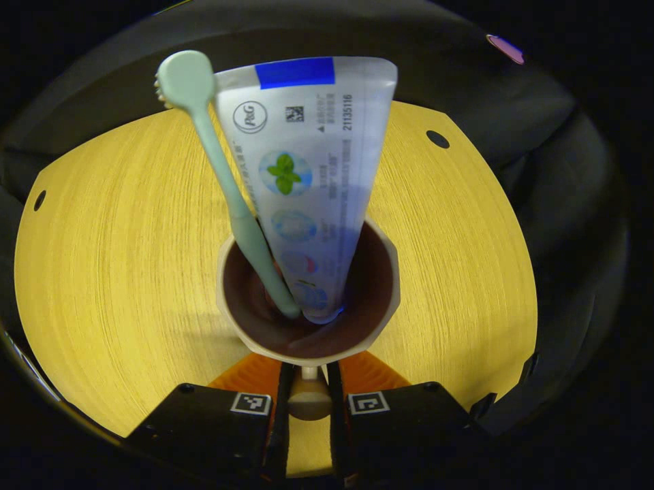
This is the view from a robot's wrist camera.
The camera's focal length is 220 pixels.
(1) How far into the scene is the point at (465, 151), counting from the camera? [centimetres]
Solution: 37.8 cm from the camera.
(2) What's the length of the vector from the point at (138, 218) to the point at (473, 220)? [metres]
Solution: Close to 0.533 m.
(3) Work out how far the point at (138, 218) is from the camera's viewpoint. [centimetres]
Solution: About 22.1 cm.
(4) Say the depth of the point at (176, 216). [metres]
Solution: About 0.233 m.
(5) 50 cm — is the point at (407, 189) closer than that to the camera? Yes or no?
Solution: yes
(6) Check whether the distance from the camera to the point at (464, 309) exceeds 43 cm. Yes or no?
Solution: no
